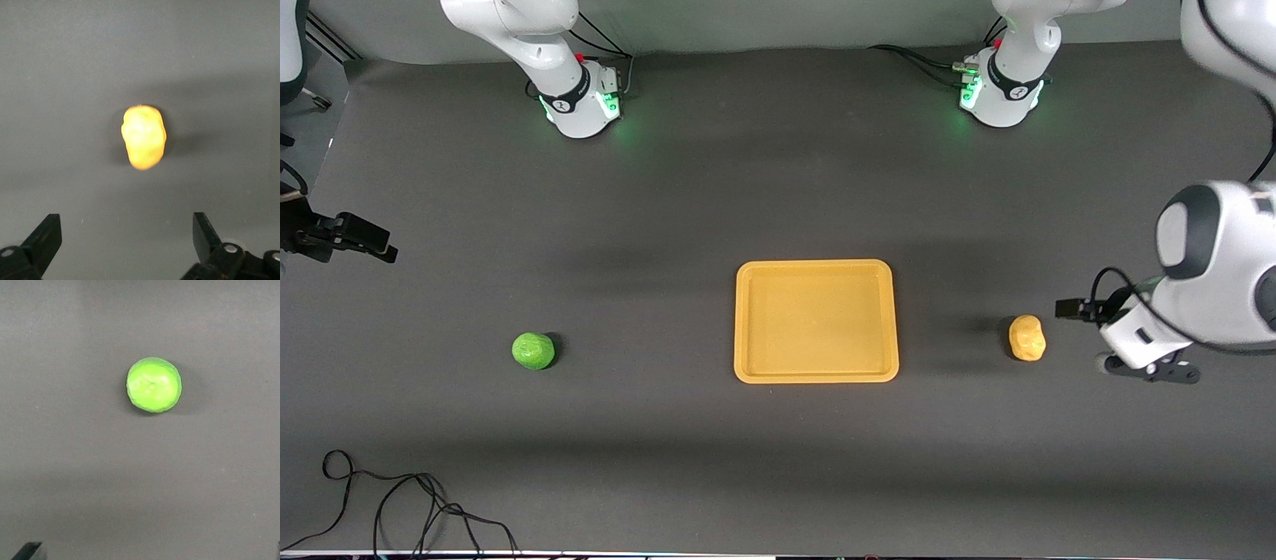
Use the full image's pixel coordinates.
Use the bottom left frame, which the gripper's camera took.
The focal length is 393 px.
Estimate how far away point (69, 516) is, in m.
0.594
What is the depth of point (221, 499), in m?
0.592
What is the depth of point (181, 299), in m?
0.551
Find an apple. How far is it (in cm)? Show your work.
Position in the image: (152, 384)
Endpoints: (126, 385), (181, 385)
Span in pixels = 181 - 126 = 55 px
Physical span: about 7.2 cm
Depth = focal length * physical span / span in pixels = 393 * 7.2 / 55 = 51.4 cm
